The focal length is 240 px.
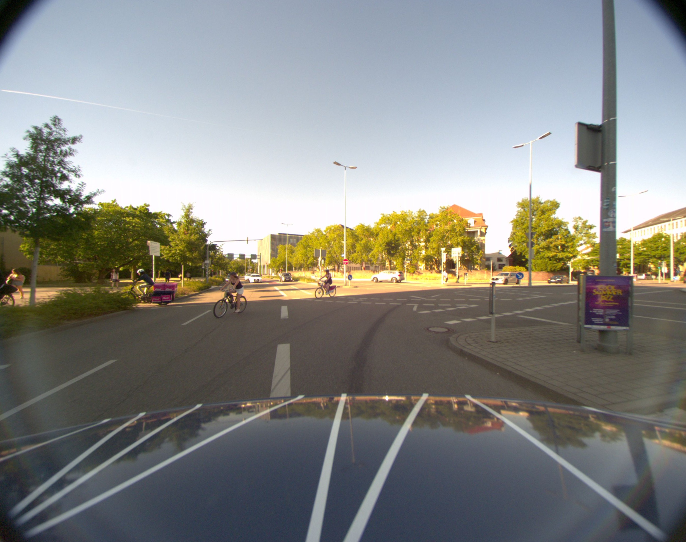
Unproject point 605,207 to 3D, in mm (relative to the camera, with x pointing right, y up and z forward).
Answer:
(4243, 1071, 3907)

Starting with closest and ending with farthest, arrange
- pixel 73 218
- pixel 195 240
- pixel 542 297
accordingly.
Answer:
pixel 73 218
pixel 542 297
pixel 195 240

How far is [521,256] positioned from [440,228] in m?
39.4

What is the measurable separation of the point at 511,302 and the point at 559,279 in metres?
38.3

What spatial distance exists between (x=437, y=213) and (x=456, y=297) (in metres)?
58.8

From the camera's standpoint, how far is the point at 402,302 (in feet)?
39.9

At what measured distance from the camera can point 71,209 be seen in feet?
23.1

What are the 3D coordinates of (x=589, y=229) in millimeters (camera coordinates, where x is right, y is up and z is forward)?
(58641, 10581, 57756)

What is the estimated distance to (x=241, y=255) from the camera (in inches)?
2877

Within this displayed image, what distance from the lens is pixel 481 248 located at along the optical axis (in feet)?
203

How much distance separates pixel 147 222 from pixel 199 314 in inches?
907

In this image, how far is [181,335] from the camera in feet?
21.8

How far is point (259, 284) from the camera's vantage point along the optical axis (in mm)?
33638

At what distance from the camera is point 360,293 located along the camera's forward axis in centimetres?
1724

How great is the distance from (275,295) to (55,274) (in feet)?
120

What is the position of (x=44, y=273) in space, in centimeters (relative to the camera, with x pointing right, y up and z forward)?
(-3715, -2, 2981)

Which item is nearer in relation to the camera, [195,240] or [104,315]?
[104,315]

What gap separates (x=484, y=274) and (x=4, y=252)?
250 ft

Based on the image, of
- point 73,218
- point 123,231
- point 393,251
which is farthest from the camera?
point 393,251

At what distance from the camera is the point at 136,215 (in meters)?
24.5

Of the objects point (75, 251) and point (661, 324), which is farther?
point (75, 251)

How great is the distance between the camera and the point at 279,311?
10.2 meters
